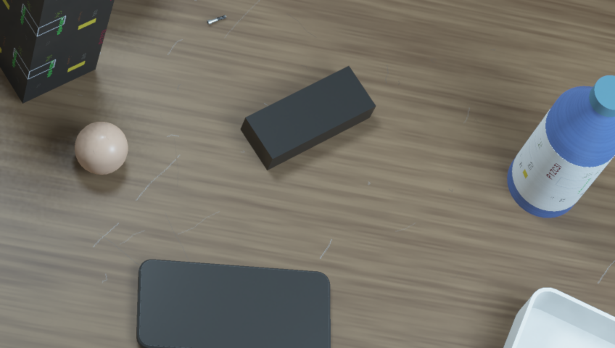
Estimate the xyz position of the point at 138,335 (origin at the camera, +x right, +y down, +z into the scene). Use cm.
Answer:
(-13.2, 12.7, 169.9)

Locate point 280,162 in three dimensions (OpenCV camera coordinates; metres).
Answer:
(-0.023, -0.010, 1.790)

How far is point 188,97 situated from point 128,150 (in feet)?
0.24

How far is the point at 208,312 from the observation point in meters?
1.72

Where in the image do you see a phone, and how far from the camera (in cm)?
(230, 307), 172.5 cm

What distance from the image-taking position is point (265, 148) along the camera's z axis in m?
1.77

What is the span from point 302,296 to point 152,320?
0.408 ft

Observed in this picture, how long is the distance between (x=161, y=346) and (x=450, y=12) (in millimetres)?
412

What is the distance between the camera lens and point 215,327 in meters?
1.72

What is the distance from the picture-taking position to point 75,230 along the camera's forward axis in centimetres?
173.2

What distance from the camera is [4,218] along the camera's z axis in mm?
1724

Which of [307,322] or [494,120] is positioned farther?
[494,120]

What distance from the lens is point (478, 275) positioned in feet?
5.88

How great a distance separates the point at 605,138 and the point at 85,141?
1.356ft

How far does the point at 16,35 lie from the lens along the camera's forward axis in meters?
1.70

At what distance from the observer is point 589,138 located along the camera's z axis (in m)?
1.71

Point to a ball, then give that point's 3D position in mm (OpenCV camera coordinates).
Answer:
(101, 148), at (-164, -20, 1721)

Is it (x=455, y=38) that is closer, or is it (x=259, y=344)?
(x=259, y=344)
